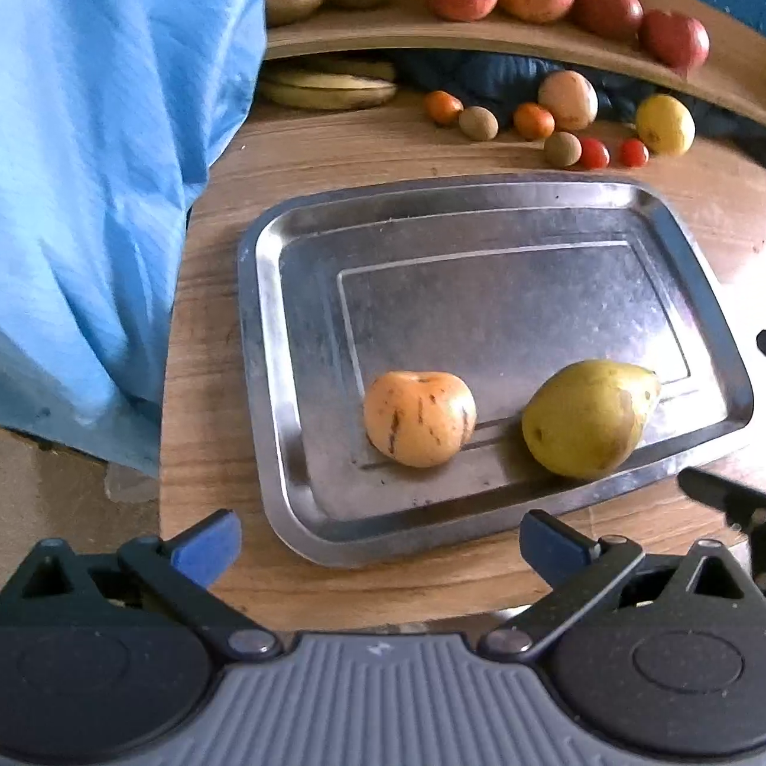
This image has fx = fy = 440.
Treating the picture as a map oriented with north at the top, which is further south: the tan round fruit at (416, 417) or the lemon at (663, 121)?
the tan round fruit
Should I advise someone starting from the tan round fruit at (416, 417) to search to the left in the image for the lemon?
no
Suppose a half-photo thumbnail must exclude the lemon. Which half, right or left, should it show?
left
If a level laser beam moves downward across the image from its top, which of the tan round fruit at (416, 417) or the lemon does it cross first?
the lemon
